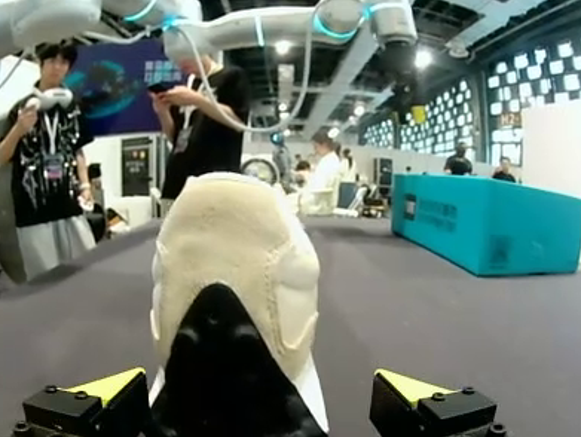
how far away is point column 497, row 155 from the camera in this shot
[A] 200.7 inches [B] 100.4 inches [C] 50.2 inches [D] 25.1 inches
[A]
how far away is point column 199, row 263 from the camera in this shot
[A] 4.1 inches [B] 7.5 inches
[A]
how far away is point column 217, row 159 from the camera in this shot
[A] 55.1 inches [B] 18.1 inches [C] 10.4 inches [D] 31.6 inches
[A]
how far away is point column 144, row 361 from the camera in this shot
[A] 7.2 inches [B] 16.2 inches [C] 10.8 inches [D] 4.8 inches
[A]
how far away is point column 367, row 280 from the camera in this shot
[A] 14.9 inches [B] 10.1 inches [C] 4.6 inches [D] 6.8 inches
[A]
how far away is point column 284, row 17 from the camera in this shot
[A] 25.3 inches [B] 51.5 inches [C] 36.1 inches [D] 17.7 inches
[A]
